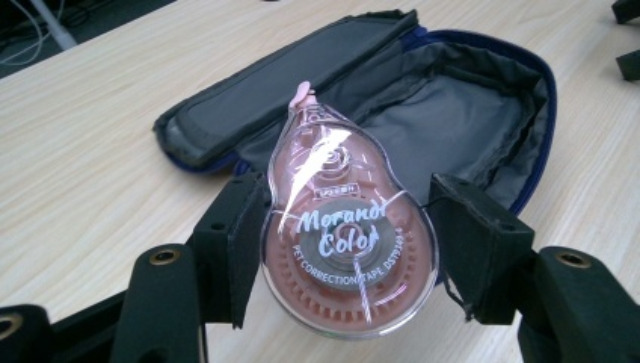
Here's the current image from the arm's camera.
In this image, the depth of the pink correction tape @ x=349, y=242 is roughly 9 centimetres.
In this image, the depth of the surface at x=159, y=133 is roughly 24 centimetres.
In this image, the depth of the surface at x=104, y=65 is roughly 33 centimetres.
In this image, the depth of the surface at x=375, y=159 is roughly 10 centimetres.
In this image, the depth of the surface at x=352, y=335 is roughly 8 centimetres.
